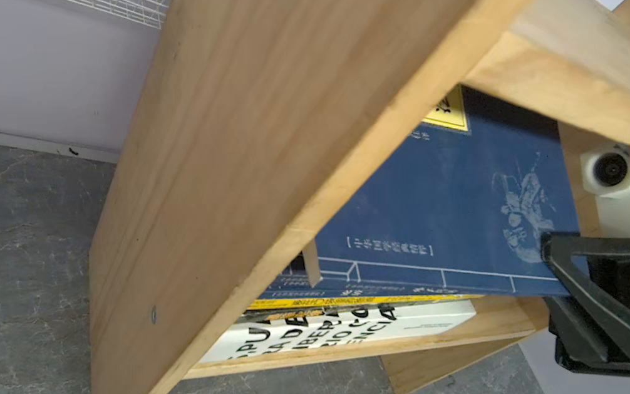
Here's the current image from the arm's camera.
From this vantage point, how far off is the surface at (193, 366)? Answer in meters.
0.238

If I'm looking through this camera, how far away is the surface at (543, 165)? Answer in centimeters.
28.6

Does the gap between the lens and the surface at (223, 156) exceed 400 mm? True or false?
False

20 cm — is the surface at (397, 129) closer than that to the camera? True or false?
True

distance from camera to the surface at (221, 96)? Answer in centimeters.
19.3

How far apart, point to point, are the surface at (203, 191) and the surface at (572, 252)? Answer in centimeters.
20.6

